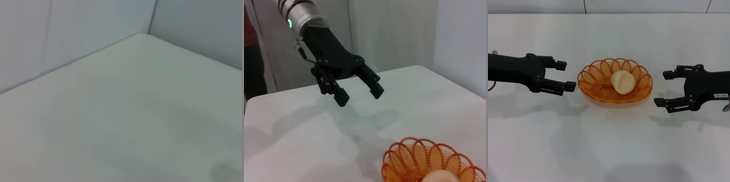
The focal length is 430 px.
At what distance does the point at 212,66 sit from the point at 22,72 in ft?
1.35

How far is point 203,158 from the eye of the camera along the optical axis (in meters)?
0.56

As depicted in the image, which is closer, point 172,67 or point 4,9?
point 4,9

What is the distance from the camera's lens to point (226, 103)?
2.399 feet

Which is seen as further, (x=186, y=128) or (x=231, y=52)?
(x=231, y=52)

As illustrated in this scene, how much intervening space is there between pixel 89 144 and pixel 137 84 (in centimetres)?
21.0

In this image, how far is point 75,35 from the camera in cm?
70.0

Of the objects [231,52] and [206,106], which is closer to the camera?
[206,106]

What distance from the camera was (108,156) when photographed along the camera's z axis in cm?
51.7

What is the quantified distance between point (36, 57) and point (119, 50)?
0.762ft

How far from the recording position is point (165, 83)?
2.451 feet

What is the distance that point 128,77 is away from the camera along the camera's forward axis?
733 mm

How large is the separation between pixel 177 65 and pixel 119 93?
20.3 cm

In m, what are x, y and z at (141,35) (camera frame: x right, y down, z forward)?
(0.045, -0.117, 0.935)

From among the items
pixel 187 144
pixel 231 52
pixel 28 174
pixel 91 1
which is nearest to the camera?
pixel 28 174

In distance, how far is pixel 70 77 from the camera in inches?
26.86

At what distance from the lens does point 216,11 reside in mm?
891

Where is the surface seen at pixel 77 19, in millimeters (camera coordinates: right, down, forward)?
(-66, -110, 684)

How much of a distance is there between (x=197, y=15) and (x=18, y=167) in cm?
57.1

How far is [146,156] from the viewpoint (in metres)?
0.53

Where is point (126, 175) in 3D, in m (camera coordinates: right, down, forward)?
(0.006, 0.096, 0.493)

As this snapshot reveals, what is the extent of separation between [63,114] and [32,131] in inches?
2.45

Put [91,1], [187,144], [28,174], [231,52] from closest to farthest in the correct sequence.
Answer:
[28,174] → [187,144] → [91,1] → [231,52]
